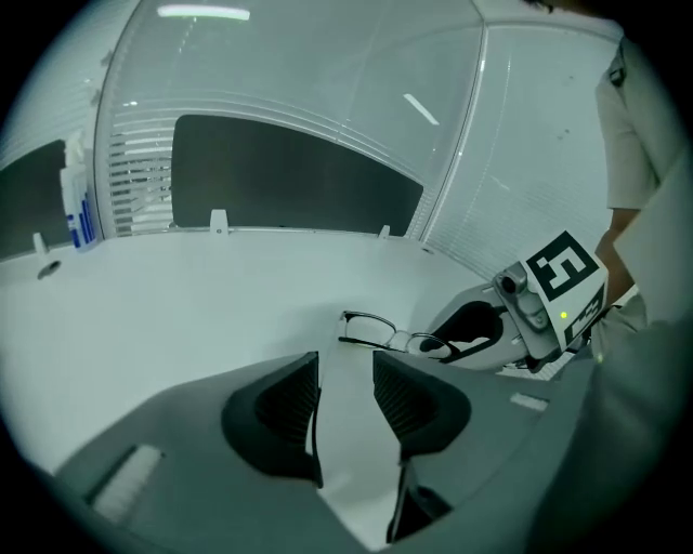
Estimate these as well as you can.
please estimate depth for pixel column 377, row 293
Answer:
30.8 cm.
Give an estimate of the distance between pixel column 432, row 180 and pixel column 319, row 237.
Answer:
Approximately 64.3 cm.
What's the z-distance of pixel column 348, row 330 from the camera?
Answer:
About 21.1 cm from the camera.
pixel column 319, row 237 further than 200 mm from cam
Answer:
Yes
